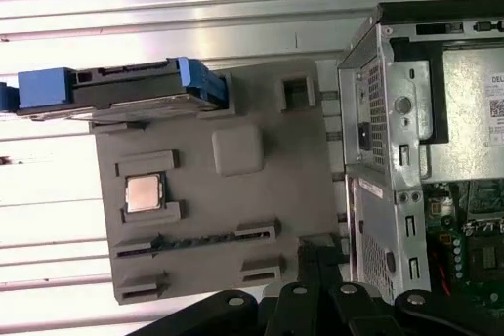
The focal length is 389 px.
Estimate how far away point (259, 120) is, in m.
0.369
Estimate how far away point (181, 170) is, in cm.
36.4
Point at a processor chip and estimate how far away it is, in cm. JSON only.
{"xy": [144, 193], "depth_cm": 35.5}
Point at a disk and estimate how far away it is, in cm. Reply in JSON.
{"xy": [110, 90], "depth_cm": 22.2}
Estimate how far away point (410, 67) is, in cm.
21.0
